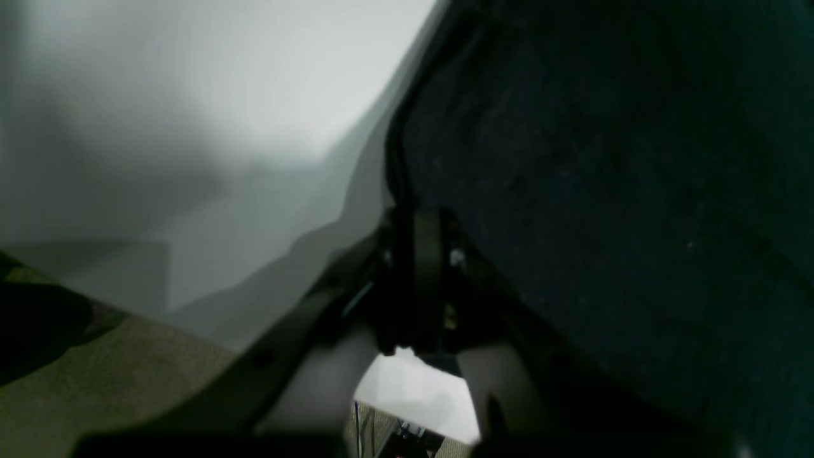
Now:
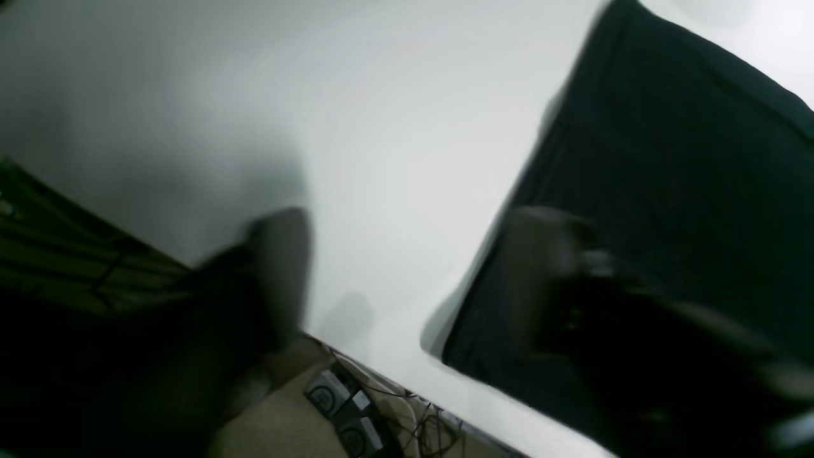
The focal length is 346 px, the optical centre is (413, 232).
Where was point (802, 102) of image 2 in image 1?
out of view
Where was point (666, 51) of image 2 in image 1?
out of view
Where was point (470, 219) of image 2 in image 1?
[370, 49]
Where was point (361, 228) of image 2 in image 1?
[146, 51]
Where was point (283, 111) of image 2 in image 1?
out of view
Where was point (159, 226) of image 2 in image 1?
out of view
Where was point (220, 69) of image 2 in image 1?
out of view
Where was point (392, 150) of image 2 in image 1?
out of view
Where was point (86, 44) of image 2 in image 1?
out of view
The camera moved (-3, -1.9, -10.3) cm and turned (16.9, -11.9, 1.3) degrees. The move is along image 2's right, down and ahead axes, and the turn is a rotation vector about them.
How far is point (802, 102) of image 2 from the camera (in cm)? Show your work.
Same point in image 1: out of view, so can't triangulate
Estimated depth ≈ 26.1 cm
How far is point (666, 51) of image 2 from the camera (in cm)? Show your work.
Same point in image 1: out of view, so can't triangulate
Estimated depth ≈ 28.2 cm
